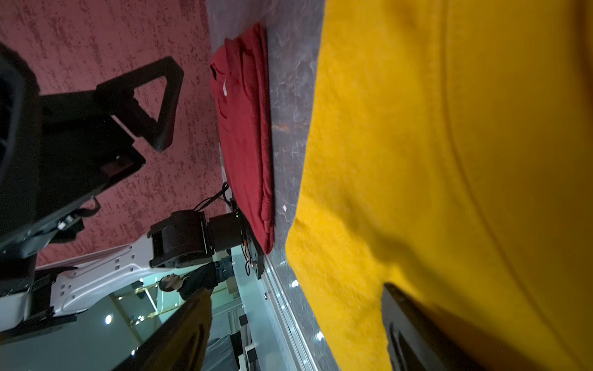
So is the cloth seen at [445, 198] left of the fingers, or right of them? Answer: Right
